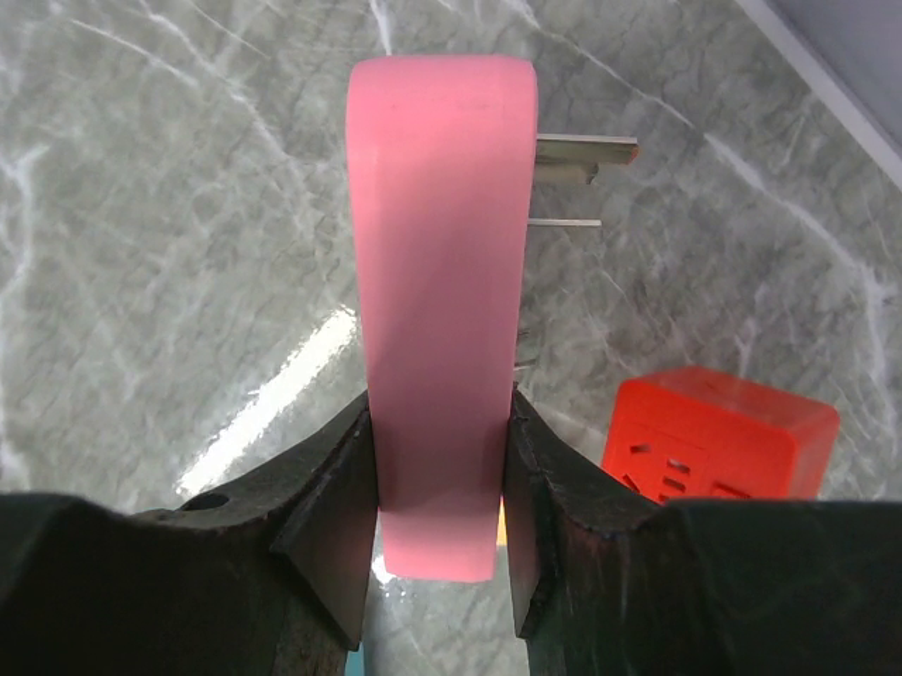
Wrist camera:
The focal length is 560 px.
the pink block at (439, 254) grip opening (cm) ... 2.8
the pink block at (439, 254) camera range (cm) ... 9.1
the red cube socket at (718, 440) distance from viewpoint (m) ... 0.173
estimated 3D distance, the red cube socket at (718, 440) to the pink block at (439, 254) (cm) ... 12.7
